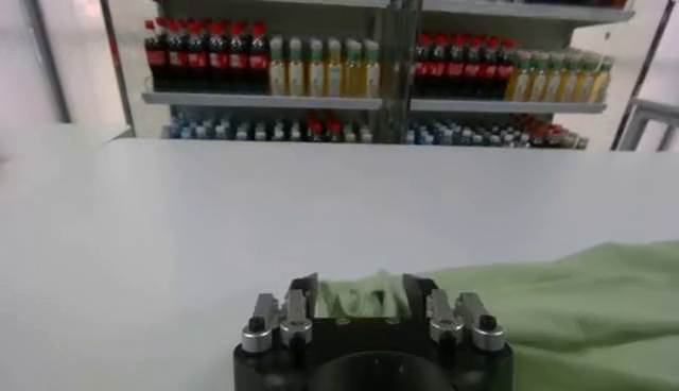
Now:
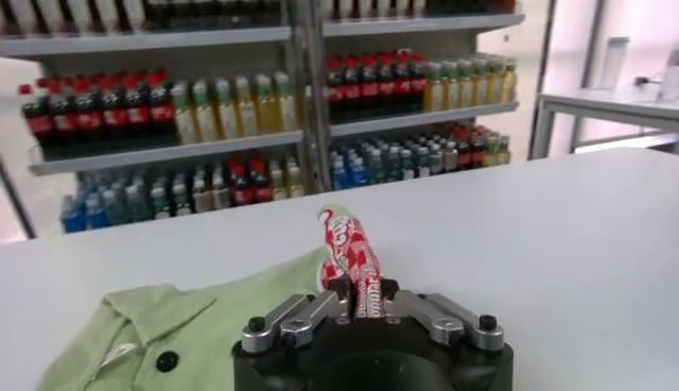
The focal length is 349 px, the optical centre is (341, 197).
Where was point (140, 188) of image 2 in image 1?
[227, 130]
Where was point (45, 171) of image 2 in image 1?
[152, 100]
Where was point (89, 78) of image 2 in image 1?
[199, 22]
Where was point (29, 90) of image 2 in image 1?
[152, 26]
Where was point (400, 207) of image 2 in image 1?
[494, 167]
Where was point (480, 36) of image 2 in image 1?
[577, 31]
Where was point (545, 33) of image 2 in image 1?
[656, 33]
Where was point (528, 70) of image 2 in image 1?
[626, 72]
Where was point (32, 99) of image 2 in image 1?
[153, 34]
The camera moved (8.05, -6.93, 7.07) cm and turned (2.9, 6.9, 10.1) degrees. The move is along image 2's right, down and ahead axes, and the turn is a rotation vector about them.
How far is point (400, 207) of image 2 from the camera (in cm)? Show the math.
Match in image 1: (494, 167)
Lens distortion: small
Corrected for the turn = (494, 167) rotated by (-2.9, -6.9, -10.1) degrees = (440, 164)
Shift in y = 164 - 207 = -43 px
Pixels from centre = 164 - 197 = -33 px
Depth = (focal length · move down - pixels from centre · move ahead) / shift = (349 · (-6.93) - (-33) · 7.07) / (-43) = (-2418.57 - (-233.31)) / (-43) = -2185.26 / (-43) = 50.8 cm
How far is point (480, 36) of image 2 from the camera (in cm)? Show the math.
Match in image 1: (577, 31)
Lens distortion: small
Corrected for the turn = (577, 31) rotated by (-2.9, -6.9, -10.1) degrees = (488, 30)
Shift in x = 488 - 480 = 8 px, too small to triangulate
Depth by eye ≈ 180.5 cm
